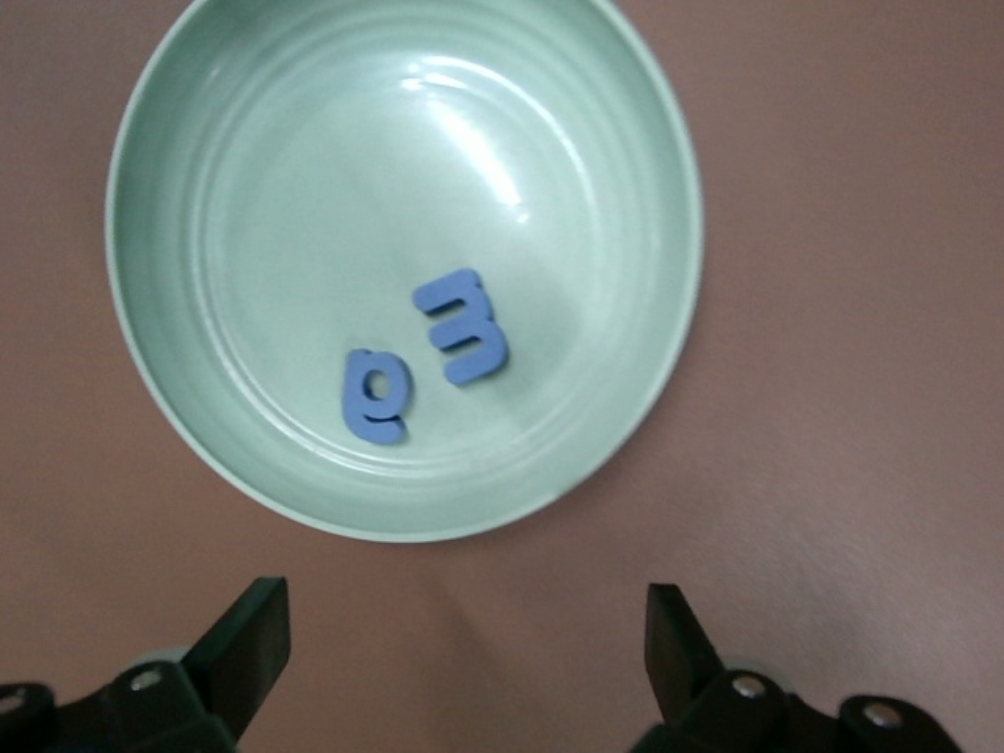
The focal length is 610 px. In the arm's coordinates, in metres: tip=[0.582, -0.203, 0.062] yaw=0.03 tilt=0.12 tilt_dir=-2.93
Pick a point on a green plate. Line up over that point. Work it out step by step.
Green plate: pixel (316, 189)
Going straight down, the gripper lands at: (501, 526)
Error right in the picture ≈ -0.065 m
Error up in the picture ≈ 0.127 m
Picture right, in the arm's axes = (cos(yaw), sin(yaw)) = (cos(0.03), sin(0.03)) = (1.000, 0.030)
Picture up, in the arm's axes = (-sin(yaw), cos(yaw)) = (-0.030, 1.000)
Move = error right × picture right + error up × picture up = -0.065 × (1.000, 0.030) + 0.127 × (-0.030, 1.000) = (-0.069, 0.125) m
Goal = tip + move = (0.582, -0.203) + (-0.069, 0.125) = (0.513, -0.078) m
Distance to move = √((-0.069)² + 0.125²) = 0.143 m
Lined up already (within 0.02 m)? 0.143 ≥ 0.02, so no
